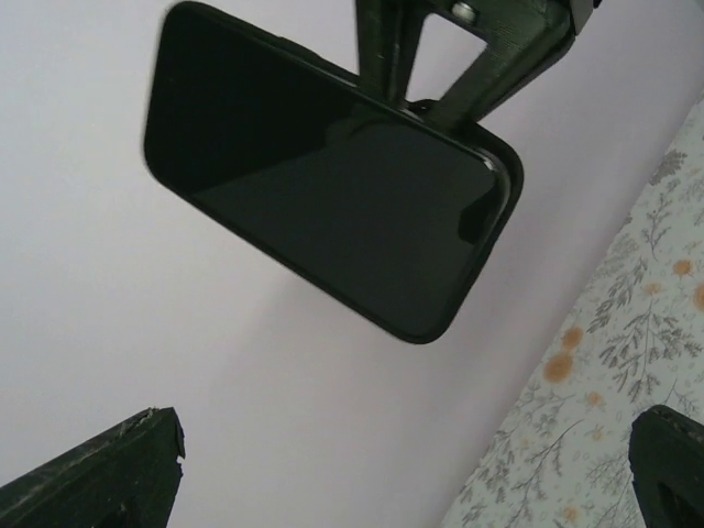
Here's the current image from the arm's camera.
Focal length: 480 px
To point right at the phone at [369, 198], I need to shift 1 cm left and 2 cm up.
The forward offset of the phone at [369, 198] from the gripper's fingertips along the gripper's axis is 9 cm.
